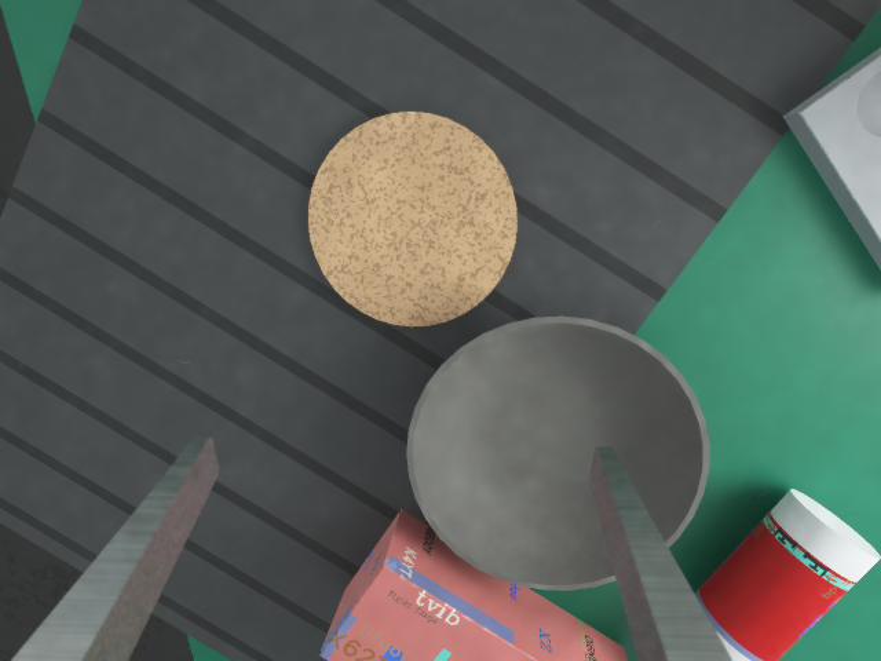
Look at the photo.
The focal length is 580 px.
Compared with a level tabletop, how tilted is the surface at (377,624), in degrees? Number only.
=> 0
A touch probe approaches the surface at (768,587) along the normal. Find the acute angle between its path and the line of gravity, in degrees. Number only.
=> 41
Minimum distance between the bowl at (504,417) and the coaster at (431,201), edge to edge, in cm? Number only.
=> 2
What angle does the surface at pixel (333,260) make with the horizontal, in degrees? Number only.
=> 0
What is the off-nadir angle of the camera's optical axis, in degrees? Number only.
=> 15
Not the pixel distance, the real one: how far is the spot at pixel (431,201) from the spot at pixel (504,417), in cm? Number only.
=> 12
